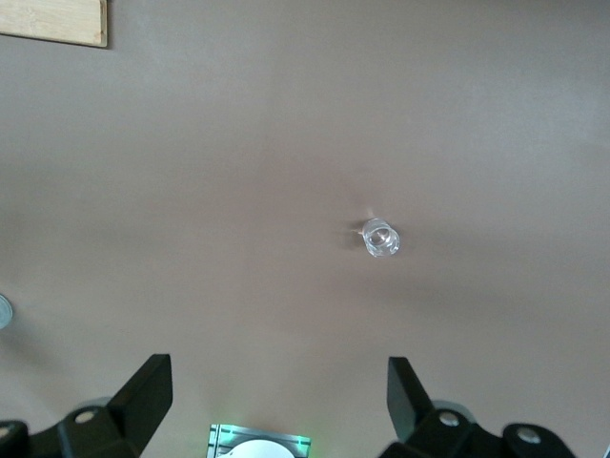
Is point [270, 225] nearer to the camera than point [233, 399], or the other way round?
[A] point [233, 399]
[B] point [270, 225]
B

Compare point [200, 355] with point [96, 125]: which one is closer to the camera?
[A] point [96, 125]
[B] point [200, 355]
A

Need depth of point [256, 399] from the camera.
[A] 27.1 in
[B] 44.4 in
A

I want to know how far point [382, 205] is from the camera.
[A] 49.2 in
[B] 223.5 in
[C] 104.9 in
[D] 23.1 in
D

